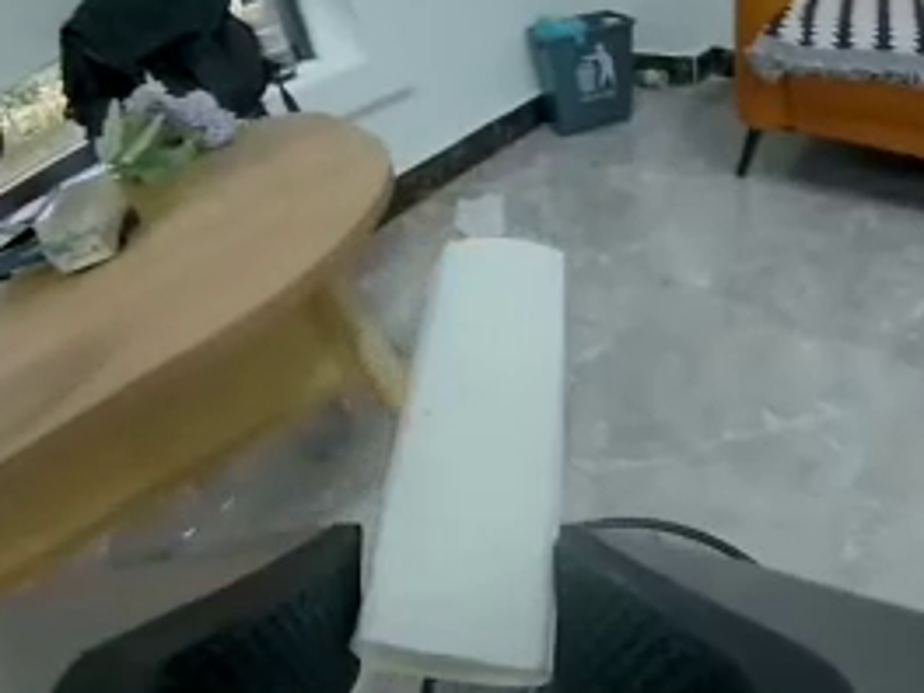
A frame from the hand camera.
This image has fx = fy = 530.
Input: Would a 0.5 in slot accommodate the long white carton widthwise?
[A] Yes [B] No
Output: B
